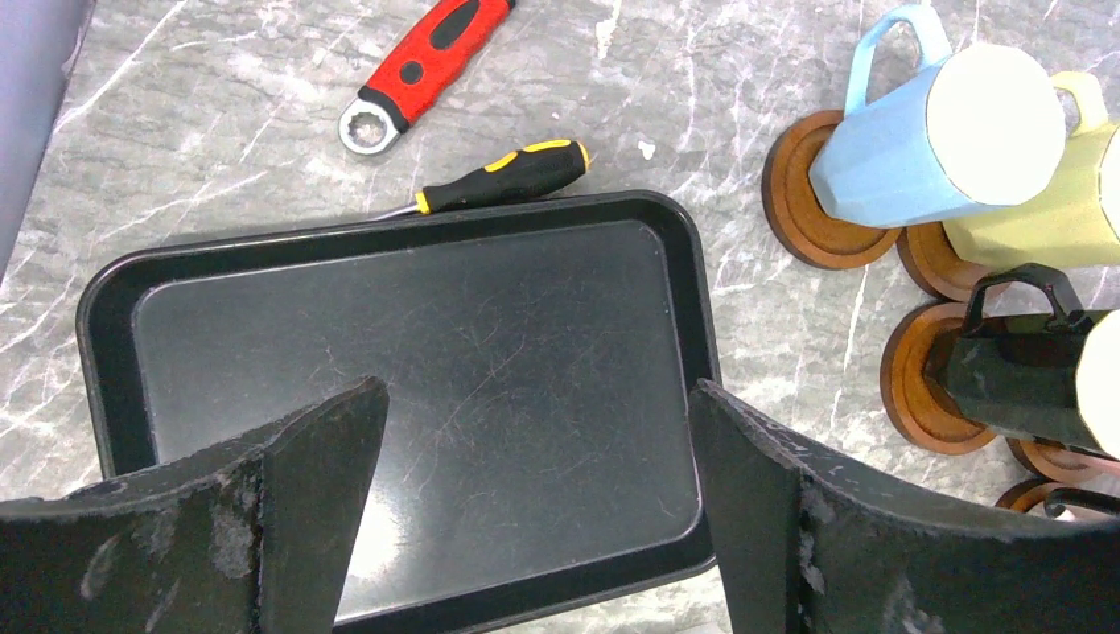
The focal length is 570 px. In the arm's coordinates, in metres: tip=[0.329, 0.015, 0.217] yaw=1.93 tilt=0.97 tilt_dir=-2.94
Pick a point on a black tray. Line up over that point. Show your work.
Black tray: pixel (523, 313)
Going straight down, the gripper lands at: (476, 370)
Offset right in the picture ~ 0.029 m
Offset up in the picture ~ 0.035 m
Picture right, in the arm's axes = (cos(yaw), sin(yaw)) = (cos(1.93), sin(1.93)) = (-0.352, 0.936)
Picture up, in the arm's axes = (-sin(yaw), cos(yaw)) = (-0.936, -0.352)
Move = offset right * picture right + offset up * picture up = 0.029 * (-0.352, 0.936) + 0.035 * (-0.936, -0.352) = (-0.043, 0.015) m
Goal = tip + move = (0.329, 0.015) + (-0.043, 0.015) = (0.286, 0.030) m
Length of the move = sqrt((-0.043)**2 + 0.015**2) = 0.046 m
Lined up already (within 0.02 m)? 0.046 >= 0.02, so no
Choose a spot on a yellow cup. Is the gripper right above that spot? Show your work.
Yellow cup: pixel (1055, 231)
Going straight down, the gripper lands at: (476, 370)
Offset right in the picture ~ 0.323 m
Offset up in the picture ~ 0.083 m
Picture right, in the arm's axes = (cos(yaw), sin(yaw)) = (cos(1.93), sin(1.93)) = (-0.352, 0.936)
Picture up, in the arm's axes = (-sin(yaw), cos(yaw)) = (-0.936, -0.352)
Move = offset right * picture right + offset up * picture up = 0.323 * (-0.352, 0.936) + 0.083 * (-0.936, -0.352) = (-0.191, 0.273) m
Goal = tip + move = (0.329, 0.015) + (-0.191, 0.273) = (0.138, 0.288) m
Length of the move = sqrt((-0.191)**2 + 0.273**2) = 0.333 m
Lined up (within 0.02 m)? 0.333 >= 0.02, so no
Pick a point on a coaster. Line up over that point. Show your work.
Coaster: pixel (927, 419)
Going straight down, the gripper lands at: (476, 370)
Offset right in the picture ~ 0.318 m
Offset up in the picture ~ -0.034 m
Picture right, in the arm's axes = (cos(yaw), sin(yaw)) = (cos(1.93), sin(1.93)) = (-0.352, 0.936)
Picture up, in the arm's axes = (-sin(yaw), cos(yaw)) = (-0.936, -0.352)
Move = offset right * picture right + offset up * picture up = 0.318 * (-0.352, 0.936) + (-0.034) * (-0.936, -0.352) = (-0.080, 0.310) m
Goal = tip + move = (0.329, 0.015) + (-0.080, 0.310) = (0.249, 0.325) m
Length of the move = sqrt((-0.080)**2 + 0.310**2) = 0.320 m
Lined up already (within 0.02 m)? 0.320 >= 0.02, so no
